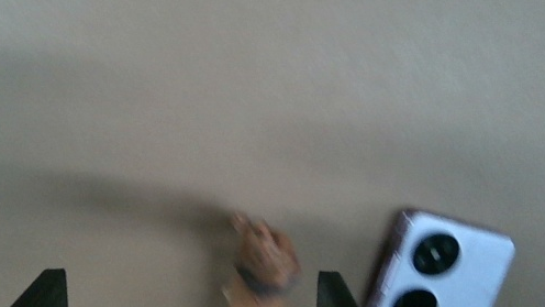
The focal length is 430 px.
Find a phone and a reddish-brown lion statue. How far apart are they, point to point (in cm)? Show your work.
Phone: at (442, 281), depth ≈ 27.5 cm
Reddish-brown lion statue: at (258, 293), depth ≈ 23.4 cm
Gap in the image plane ≈ 12.4 cm
Depth gap = 27.5 − 23.4 = 4.1 cm
Straight-line distance = √(gap in the image plane² + depth gap²) = √(12.4² + 4.1²) = 13.1 cm
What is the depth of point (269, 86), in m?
0.265
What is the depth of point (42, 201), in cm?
27.2
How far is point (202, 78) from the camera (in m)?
0.263
